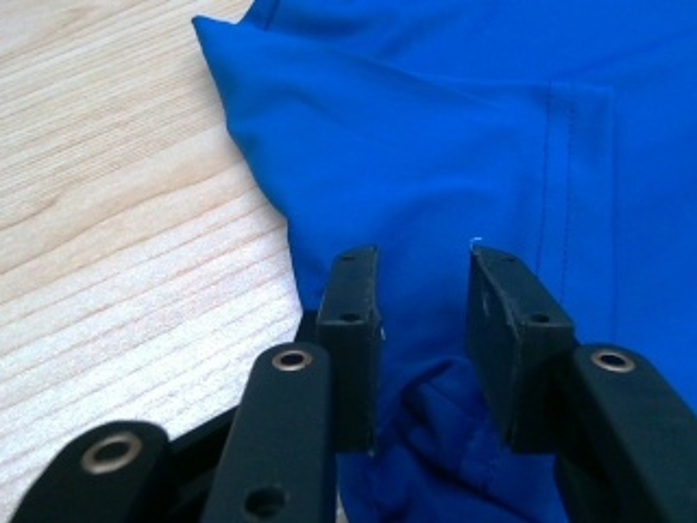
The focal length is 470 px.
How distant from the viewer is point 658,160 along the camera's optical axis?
0.127 meters

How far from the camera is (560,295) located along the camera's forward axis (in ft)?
0.327

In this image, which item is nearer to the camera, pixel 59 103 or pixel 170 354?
pixel 170 354

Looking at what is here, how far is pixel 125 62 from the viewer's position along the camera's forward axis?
0.175 meters

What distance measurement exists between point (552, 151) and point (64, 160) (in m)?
0.146

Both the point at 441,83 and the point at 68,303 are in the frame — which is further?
the point at 441,83

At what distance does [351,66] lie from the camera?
0.160 m

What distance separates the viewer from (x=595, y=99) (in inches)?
5.59

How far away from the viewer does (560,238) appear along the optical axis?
0.109 metres

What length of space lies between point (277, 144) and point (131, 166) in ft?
0.153

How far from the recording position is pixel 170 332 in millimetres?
117

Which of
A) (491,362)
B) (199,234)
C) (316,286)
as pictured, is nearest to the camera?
(491,362)

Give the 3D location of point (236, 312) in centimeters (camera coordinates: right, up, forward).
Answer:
(-2.7, -1.3, 11.8)

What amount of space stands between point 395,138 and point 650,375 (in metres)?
0.096

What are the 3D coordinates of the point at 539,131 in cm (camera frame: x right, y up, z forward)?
(5.6, 3.8, 13.5)

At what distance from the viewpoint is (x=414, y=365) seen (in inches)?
3.73

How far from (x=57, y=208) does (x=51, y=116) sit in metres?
0.041

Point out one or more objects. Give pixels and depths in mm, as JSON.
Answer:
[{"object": "blue cloth", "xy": [569, 140], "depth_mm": 132}]
